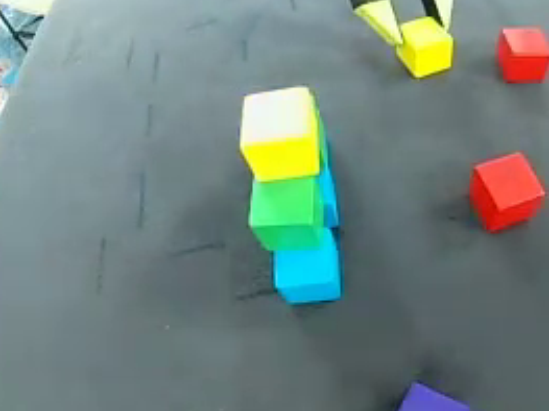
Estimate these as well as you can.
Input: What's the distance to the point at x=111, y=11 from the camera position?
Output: 469 mm
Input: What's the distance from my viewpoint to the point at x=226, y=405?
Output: 225 mm
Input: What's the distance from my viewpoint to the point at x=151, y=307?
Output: 266 mm
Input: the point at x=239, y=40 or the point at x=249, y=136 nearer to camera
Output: the point at x=249, y=136
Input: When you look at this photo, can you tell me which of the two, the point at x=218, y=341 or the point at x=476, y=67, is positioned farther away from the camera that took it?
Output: the point at x=476, y=67
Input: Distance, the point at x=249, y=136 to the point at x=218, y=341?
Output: 121 mm
